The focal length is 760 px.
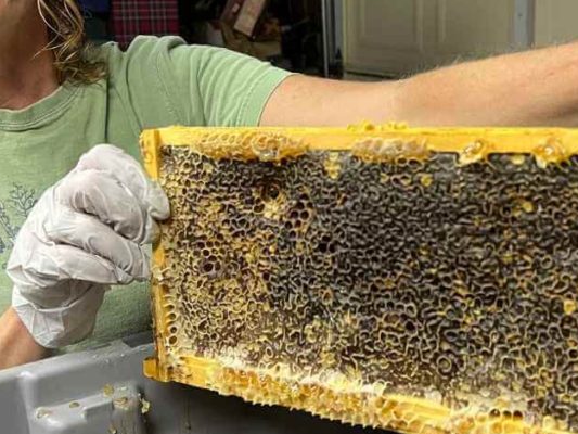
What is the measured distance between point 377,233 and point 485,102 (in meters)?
0.34

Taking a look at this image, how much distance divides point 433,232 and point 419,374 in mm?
156

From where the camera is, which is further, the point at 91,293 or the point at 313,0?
the point at 313,0

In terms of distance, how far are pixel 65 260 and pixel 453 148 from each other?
45cm

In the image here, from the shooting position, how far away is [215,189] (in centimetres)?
87

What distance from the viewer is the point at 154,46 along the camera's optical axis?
1416mm

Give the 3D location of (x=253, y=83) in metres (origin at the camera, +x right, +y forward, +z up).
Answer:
(-0.06, 1.34, 0.24)

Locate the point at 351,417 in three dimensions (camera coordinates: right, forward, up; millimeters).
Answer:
(67, 819, -210)

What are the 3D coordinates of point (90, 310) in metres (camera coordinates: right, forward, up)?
(-0.24, 0.96, -0.11)

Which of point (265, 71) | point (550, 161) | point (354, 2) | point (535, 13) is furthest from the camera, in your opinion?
point (354, 2)

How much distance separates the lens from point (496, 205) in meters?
0.70

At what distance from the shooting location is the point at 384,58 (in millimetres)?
4387

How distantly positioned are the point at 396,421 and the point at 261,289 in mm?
204

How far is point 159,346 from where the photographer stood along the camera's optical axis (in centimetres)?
93

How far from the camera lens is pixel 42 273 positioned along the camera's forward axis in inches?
34.7

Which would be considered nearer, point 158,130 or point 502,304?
point 502,304

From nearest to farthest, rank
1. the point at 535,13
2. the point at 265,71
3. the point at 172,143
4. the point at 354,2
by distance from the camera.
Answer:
the point at 172,143 → the point at 265,71 → the point at 535,13 → the point at 354,2

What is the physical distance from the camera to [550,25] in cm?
335

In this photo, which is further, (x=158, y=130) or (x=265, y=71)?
(x=265, y=71)

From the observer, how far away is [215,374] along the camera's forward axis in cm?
89

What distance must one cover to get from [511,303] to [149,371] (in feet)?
1.48

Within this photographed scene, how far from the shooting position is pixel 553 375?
2.32ft

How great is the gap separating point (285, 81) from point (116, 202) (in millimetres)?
538
